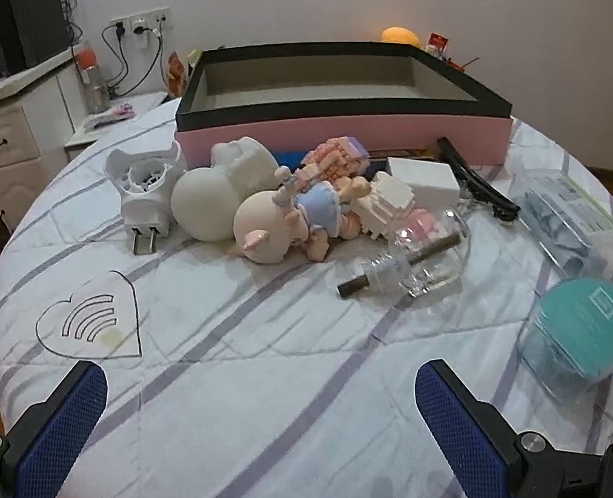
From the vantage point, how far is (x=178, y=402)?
145 millimetres

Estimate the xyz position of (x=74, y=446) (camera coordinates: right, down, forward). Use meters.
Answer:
(-0.058, 0.052, 0.073)

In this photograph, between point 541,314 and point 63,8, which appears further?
point 63,8

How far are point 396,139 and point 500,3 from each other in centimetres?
149.0

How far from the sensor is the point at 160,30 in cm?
116.2

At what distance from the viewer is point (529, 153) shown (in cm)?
32.4

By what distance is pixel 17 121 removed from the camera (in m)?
0.807

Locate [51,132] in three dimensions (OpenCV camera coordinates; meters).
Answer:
(-0.814, -0.391, 0.966)

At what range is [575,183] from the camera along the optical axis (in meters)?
0.228

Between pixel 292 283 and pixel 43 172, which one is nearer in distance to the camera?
pixel 292 283

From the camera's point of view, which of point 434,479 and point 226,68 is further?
point 226,68

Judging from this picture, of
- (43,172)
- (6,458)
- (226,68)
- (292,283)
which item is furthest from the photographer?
(43,172)

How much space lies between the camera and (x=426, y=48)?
1277 mm

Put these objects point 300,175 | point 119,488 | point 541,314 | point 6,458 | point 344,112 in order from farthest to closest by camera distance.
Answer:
1. point 344,112
2. point 300,175
3. point 541,314
4. point 119,488
5. point 6,458

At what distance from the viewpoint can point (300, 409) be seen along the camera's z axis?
144 mm

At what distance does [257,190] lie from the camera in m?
0.219

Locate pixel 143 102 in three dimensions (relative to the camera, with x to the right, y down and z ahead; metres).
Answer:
(-0.600, -0.559, 1.235)

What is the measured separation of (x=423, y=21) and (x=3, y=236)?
2094 mm

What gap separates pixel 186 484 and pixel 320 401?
0.065 metres

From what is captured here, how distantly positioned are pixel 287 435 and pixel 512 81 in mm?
1785

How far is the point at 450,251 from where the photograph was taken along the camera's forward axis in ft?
0.687

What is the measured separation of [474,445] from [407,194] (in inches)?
6.70

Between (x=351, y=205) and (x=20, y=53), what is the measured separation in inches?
50.77
